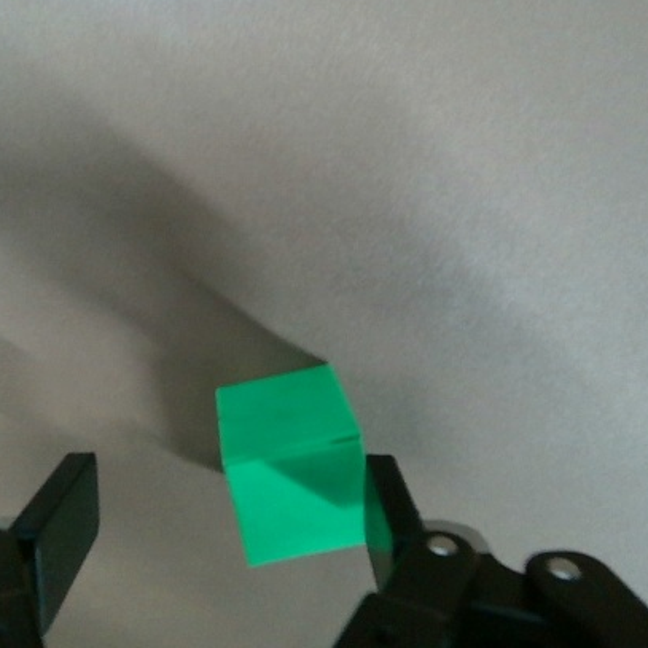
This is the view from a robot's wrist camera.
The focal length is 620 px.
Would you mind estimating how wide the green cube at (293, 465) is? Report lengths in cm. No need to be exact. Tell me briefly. Probably around 3 centimeters.
